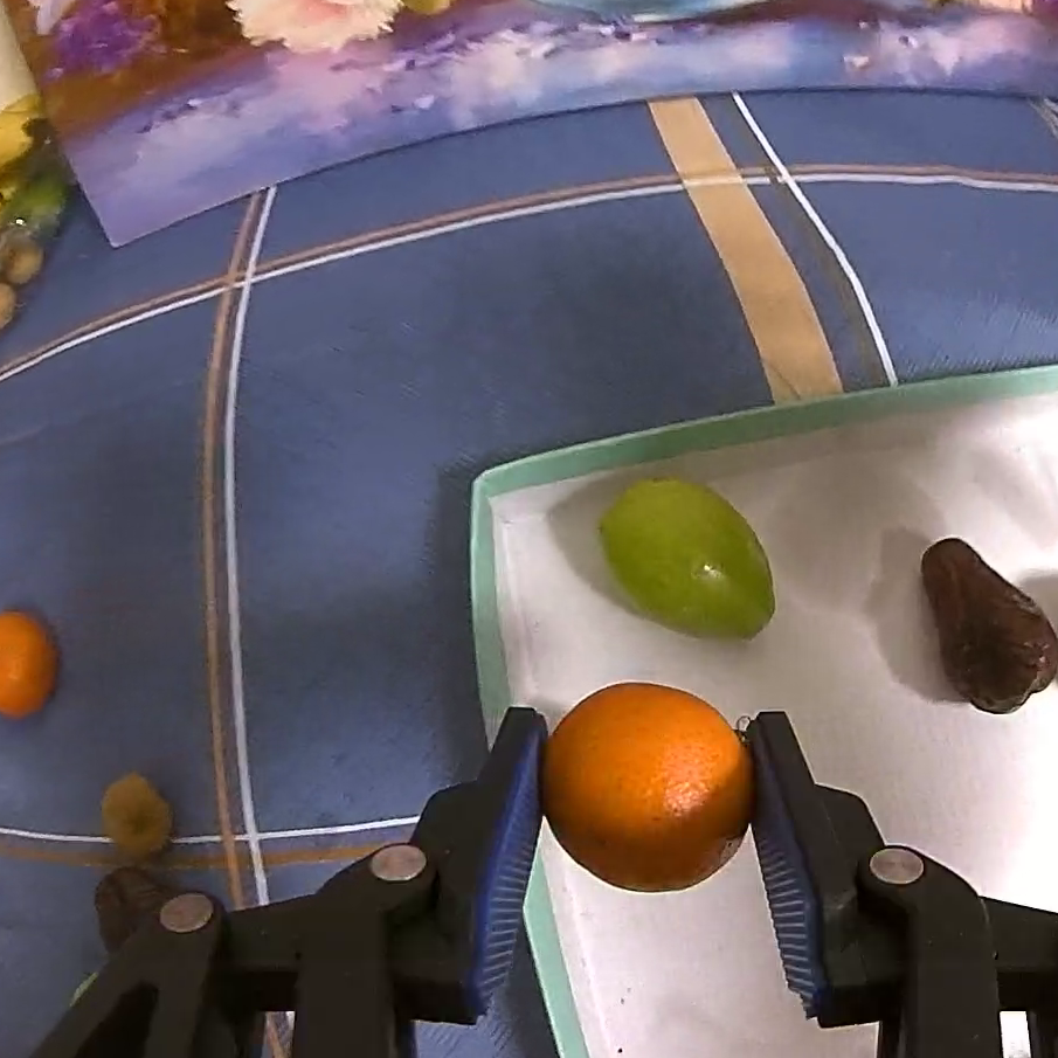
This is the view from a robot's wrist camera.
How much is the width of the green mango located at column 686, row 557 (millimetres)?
36 mm
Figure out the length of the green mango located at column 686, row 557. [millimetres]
52 mm
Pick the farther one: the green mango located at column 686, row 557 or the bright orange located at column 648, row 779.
The green mango
